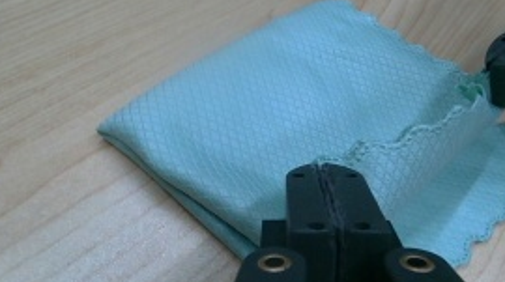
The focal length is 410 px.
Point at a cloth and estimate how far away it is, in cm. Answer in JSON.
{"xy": [296, 92], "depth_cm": 15.8}
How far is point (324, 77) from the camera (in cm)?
16.7
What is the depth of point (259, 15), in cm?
19.6
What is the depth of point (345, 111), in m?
0.161
